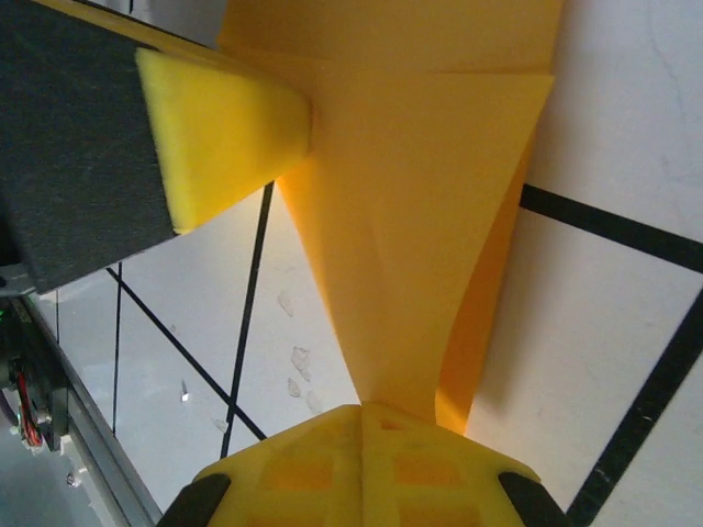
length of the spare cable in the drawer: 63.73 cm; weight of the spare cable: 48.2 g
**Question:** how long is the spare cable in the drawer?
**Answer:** the spare cable is 63.73 cm long.

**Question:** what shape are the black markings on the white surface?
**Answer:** they're long, straight strips, and some of them cross.

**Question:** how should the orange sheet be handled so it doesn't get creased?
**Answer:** gently, with a light grip

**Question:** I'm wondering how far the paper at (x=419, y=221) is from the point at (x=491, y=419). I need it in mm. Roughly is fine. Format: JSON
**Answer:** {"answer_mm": 42}

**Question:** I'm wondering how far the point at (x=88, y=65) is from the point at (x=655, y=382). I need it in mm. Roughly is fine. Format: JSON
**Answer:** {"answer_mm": 106}

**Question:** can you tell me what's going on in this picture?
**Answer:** a yellow gripper is at the end of a folded orange sheet that looks like paper, above a white surface marked with black lines, with a dark grey and yellow object off to the left.

